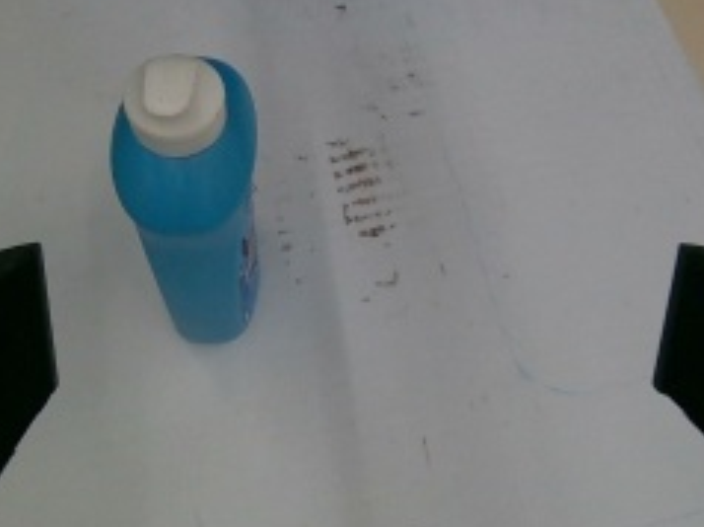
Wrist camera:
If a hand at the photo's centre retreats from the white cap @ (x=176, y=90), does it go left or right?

right

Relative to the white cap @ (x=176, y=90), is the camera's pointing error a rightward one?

yes

